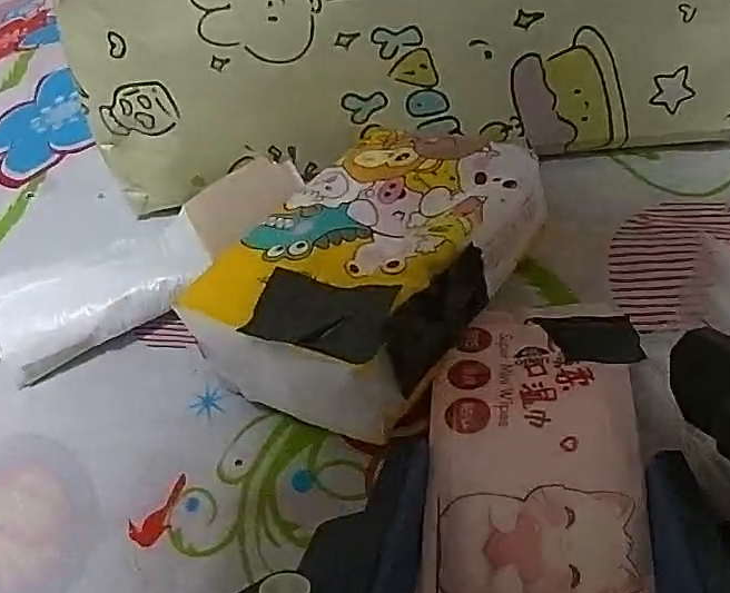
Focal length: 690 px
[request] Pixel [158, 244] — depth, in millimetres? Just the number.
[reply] 169
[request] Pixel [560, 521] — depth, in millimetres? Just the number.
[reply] 106
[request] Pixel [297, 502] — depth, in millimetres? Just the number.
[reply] 131
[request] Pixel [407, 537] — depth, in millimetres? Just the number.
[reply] 99
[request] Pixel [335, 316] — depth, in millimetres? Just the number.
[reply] 124
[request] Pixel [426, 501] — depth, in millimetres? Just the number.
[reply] 114
